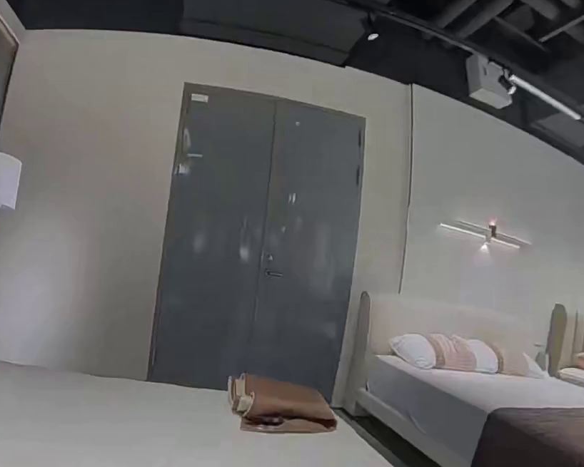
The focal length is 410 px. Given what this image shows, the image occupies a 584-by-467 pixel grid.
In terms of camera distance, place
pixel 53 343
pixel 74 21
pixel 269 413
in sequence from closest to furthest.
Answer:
pixel 269 413 → pixel 53 343 → pixel 74 21

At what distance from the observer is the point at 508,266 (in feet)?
11.877

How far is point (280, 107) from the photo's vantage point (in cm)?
313.0

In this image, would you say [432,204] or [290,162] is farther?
[432,204]

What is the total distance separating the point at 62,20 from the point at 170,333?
8.884 ft

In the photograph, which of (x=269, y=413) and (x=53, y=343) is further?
(x=53, y=343)

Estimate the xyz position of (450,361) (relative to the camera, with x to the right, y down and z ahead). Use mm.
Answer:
(1146, 818, 2661)

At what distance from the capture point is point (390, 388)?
254.3 centimetres

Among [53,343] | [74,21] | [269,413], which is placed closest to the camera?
[269,413]

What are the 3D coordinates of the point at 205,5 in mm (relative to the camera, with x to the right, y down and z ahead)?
(-505, -1668, 2647)

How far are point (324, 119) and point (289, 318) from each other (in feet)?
5.170

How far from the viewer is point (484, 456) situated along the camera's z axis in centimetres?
154.5

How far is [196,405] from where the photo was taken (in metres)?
1.051

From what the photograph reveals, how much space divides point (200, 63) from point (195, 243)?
1425mm

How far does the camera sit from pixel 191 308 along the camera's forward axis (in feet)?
9.159

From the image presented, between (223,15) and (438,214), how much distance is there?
2296 millimetres

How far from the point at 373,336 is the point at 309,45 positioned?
2268 millimetres

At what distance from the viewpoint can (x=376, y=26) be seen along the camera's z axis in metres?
2.469

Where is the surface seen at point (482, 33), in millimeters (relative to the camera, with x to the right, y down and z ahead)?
(1996, -2023, 3630)

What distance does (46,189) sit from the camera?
8.374 ft

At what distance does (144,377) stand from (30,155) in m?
1.878

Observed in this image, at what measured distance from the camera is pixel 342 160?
3231 mm

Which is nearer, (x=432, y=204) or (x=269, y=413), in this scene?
(x=269, y=413)
